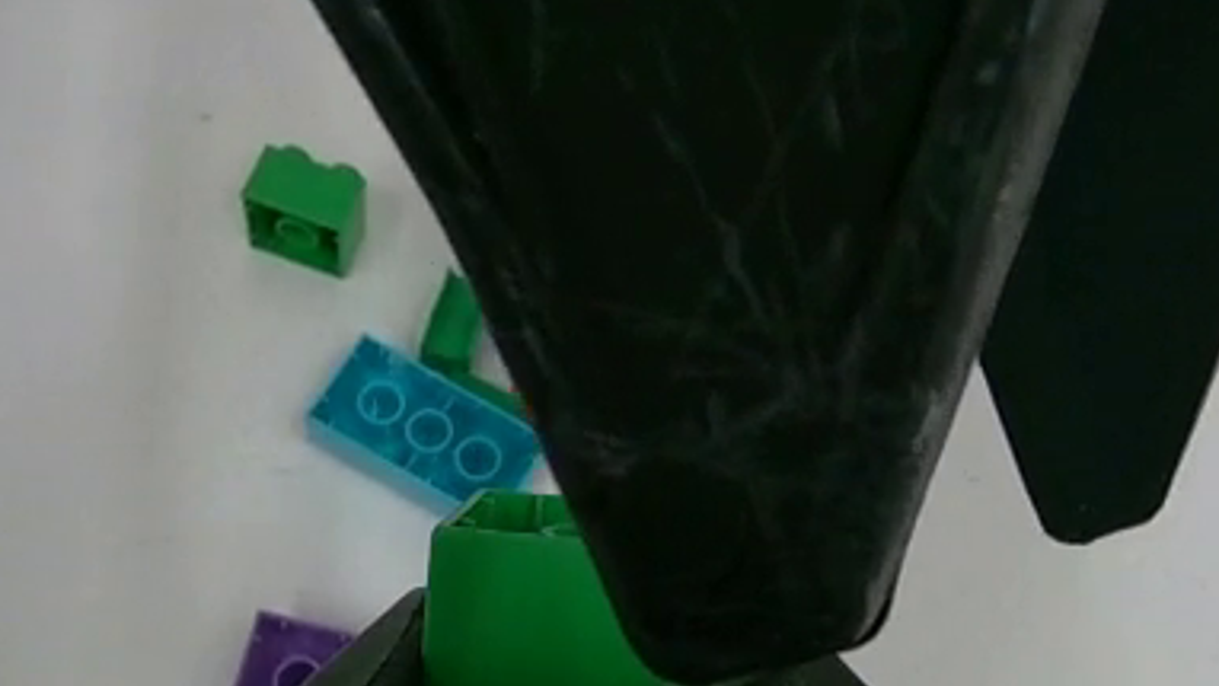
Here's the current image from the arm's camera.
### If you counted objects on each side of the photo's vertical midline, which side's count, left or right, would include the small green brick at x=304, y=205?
left

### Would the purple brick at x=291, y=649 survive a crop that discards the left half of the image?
no

